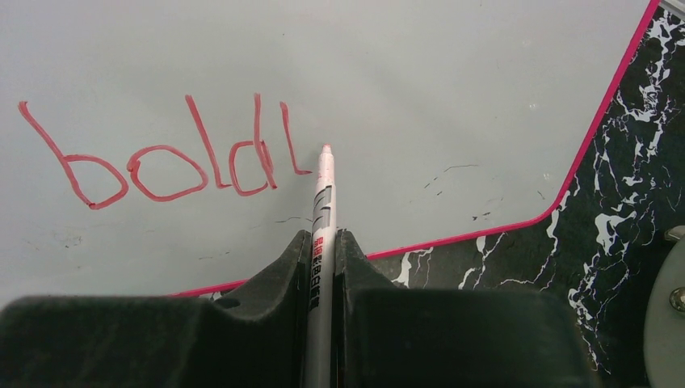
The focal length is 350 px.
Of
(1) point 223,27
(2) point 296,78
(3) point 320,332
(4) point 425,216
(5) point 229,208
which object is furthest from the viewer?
(4) point 425,216

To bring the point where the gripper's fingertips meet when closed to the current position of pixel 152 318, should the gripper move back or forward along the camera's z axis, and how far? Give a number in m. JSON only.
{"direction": "back", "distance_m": 0.117}

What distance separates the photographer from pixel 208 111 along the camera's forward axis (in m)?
0.166

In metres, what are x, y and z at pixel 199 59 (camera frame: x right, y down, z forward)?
(-0.062, -0.060, 0.150)

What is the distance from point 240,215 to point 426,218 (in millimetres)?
129

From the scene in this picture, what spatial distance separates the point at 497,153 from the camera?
228mm

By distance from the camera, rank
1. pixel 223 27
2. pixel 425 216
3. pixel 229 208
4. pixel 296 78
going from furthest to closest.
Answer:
pixel 425 216 → pixel 229 208 → pixel 296 78 → pixel 223 27

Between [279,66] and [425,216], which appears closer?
[279,66]

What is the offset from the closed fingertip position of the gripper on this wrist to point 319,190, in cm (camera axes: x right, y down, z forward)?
(-0.3, -2.1, 1.0)

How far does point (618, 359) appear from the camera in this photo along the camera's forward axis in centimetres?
31.0

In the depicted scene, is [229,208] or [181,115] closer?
[181,115]

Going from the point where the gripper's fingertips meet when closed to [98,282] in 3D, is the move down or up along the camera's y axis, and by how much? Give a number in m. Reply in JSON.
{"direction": "down", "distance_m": 0.036}

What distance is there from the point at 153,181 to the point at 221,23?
9.0 centimetres

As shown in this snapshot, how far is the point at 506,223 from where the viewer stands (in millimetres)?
279

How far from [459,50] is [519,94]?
0.171ft

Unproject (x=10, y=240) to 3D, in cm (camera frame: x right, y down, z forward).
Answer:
(-17.8, 2.3, 18.5)

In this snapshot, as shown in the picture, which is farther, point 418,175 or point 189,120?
point 418,175

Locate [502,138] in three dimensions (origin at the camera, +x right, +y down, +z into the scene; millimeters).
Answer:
(101, -37, 220)

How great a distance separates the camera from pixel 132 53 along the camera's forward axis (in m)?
0.143

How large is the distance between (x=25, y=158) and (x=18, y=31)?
59 mm

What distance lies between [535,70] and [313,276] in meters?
0.168

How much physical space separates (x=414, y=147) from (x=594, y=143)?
26.2 centimetres

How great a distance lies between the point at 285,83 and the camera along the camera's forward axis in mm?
166

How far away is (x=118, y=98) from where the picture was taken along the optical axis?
0.153 metres

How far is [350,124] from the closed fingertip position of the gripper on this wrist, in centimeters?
7.0

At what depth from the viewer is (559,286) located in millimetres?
316

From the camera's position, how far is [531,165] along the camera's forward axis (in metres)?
0.243
